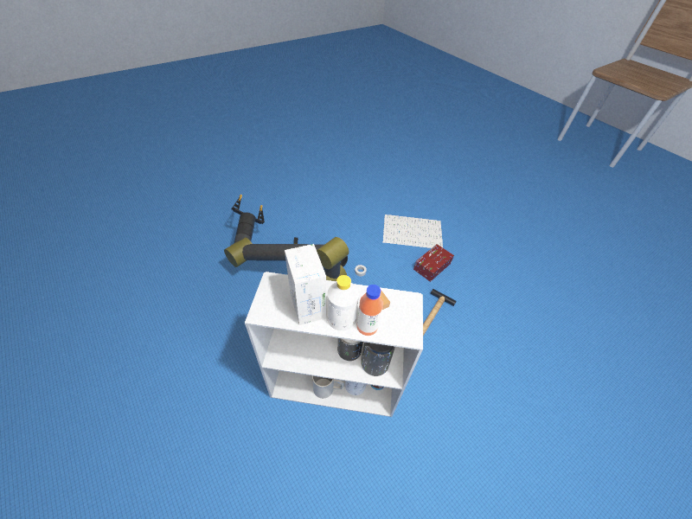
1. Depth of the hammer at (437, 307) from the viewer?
4.8 feet
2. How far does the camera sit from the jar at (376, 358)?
3.0 feet
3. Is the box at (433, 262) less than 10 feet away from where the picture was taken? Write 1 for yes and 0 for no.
1
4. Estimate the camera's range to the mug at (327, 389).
3.8 feet
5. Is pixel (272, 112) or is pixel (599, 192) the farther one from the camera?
pixel (272, 112)
